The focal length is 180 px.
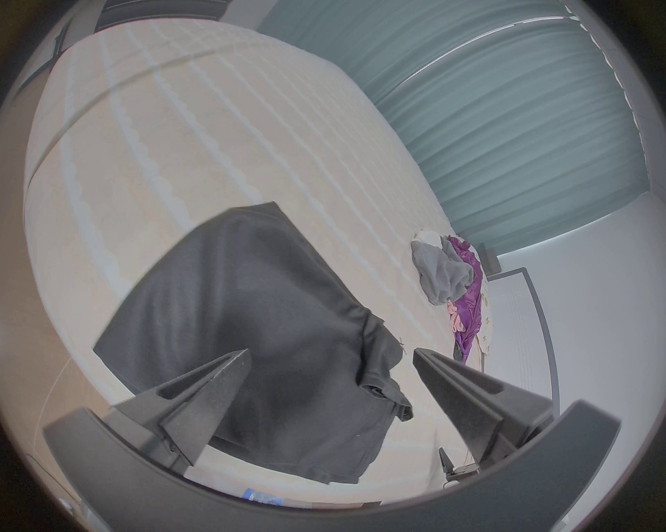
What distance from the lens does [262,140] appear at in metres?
0.211

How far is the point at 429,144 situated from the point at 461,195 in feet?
1.609

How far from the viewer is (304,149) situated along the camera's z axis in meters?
0.266

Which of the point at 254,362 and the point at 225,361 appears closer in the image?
the point at 225,361

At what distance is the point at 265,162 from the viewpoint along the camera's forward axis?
205mm

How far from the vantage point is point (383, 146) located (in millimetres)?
590

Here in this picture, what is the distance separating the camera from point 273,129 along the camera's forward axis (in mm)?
232

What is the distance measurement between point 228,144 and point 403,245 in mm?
382

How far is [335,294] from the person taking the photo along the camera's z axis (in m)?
0.202

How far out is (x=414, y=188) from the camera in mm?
680

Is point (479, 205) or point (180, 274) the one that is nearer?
point (180, 274)

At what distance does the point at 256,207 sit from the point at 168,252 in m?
0.098

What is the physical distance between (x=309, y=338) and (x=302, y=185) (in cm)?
20.0

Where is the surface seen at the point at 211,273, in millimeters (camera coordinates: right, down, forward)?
(-93, 6, 121)

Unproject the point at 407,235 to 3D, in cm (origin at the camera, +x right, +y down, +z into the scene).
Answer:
(19.0, -7.9, 43.6)

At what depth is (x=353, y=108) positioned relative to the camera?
1.794ft

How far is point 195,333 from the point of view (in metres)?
0.103

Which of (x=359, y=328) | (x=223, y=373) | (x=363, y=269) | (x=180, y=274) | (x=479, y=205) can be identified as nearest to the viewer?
(x=223, y=373)

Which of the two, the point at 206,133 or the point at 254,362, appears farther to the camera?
the point at 206,133

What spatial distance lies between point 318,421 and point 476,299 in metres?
0.631

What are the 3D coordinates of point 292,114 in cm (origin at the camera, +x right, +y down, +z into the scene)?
(-7.7, -29.1, 27.6)

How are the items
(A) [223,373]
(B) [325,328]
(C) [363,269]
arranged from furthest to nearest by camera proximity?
(C) [363,269] → (B) [325,328] → (A) [223,373]

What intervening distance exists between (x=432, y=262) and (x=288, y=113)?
1.460 feet
